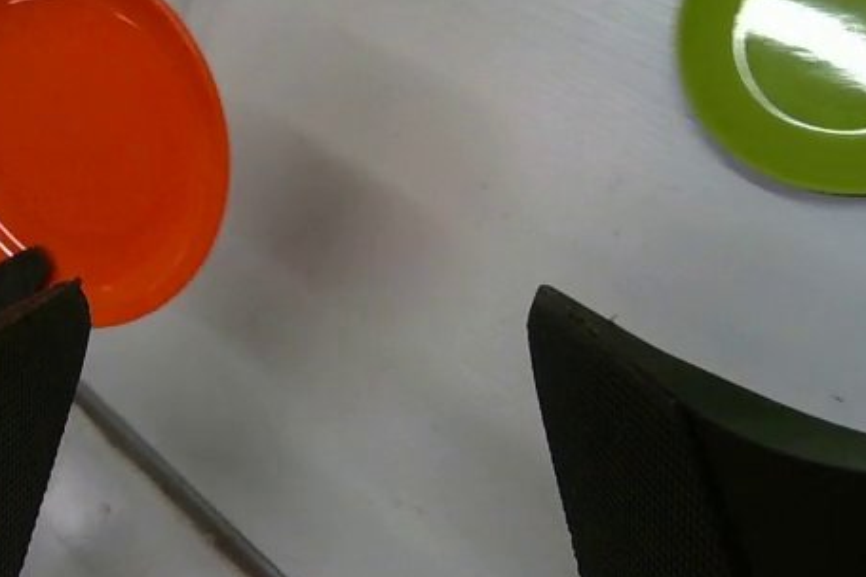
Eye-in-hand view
Moving sideways at a steady speed, the lime green plate @ (813, 16) would exit the picture slowest by heading which way, right or left?
=> left
Suppose the right side of the image were blacked out. Would the orange plate @ (65, 118) be hidden?
=> no
